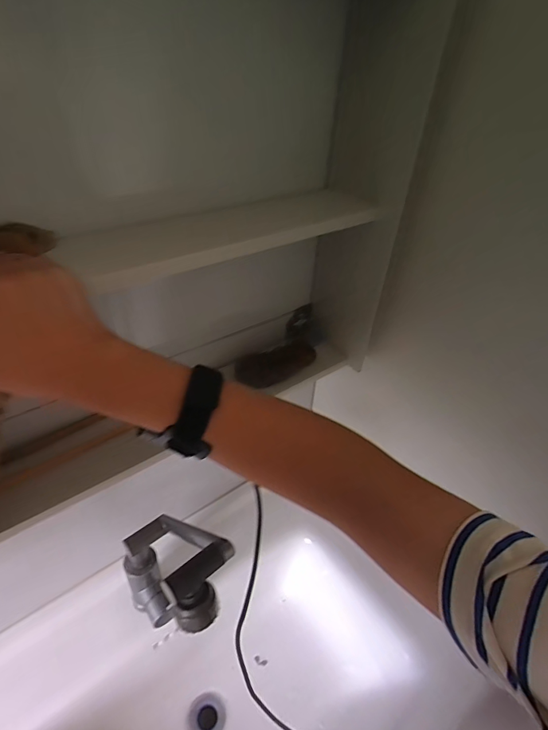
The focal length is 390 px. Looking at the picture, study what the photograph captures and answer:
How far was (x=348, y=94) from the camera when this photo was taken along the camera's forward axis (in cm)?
44.9

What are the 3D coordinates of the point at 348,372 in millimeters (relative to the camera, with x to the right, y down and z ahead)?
(117, 12, 621)

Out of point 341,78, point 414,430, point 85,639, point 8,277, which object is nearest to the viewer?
point 8,277

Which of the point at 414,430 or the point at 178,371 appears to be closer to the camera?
the point at 178,371

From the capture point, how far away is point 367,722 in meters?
0.600

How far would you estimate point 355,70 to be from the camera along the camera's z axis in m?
0.432

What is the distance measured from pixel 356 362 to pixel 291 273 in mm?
174

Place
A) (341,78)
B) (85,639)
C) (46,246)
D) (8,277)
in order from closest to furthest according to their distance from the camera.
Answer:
1. (8,277)
2. (46,246)
3. (341,78)
4. (85,639)

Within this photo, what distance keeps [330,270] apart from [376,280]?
0.080 metres

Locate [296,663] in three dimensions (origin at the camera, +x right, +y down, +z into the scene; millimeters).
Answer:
(39, 518, 685)

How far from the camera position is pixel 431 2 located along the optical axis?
356mm

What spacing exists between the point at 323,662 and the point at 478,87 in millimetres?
833

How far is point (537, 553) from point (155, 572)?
53.6cm

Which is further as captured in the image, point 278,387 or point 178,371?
point 278,387

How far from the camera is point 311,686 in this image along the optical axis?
663 millimetres

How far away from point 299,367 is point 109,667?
1.891 feet

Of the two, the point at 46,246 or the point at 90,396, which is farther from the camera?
the point at 46,246

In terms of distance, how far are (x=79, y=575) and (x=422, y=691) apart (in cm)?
57.7

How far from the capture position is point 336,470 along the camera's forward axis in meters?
0.292

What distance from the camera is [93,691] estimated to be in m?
0.617

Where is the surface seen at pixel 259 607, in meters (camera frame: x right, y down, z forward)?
(-0.026, 0.455, 0.742)

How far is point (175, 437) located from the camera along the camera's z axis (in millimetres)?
284

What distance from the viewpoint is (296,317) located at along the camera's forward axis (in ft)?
2.064
